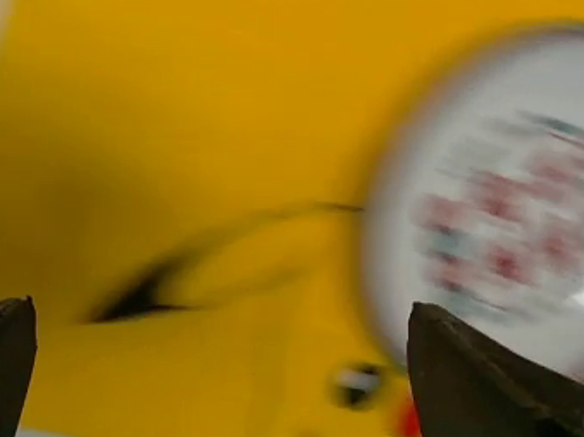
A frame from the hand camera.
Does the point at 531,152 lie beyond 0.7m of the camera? No.
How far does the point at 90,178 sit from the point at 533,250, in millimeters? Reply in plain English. Measured in 3D, the distance from the point at 533,250 to the point at 90,178 is 243mm.
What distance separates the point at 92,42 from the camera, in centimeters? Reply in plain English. The point at 92,42 appears at a camera distance of 27.5cm.
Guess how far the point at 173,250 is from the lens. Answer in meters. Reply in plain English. From the lens, the point at 173,250 is about 0.312m away.
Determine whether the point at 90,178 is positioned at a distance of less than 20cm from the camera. No.
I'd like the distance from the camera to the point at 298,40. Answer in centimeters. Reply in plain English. From where the picture was taken, the point at 298,40 is about 30.6cm away.
